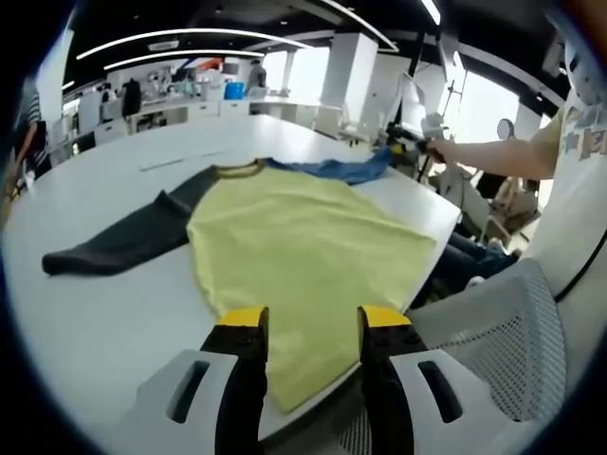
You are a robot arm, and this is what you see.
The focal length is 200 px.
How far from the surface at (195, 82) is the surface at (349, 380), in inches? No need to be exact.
242

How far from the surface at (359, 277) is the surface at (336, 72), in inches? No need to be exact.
177

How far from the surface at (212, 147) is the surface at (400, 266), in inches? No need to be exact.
23

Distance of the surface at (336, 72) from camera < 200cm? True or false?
False.

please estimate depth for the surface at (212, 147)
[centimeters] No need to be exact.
53

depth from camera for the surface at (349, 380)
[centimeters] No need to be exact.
14

